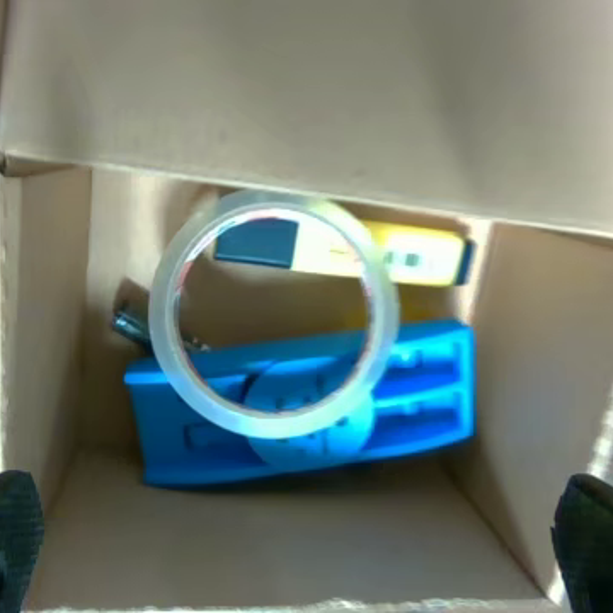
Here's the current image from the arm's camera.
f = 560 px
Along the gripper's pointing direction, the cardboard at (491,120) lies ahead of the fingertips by 8 centimetres.
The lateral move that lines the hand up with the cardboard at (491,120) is 5 centimetres right.
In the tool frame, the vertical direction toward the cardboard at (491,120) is up.
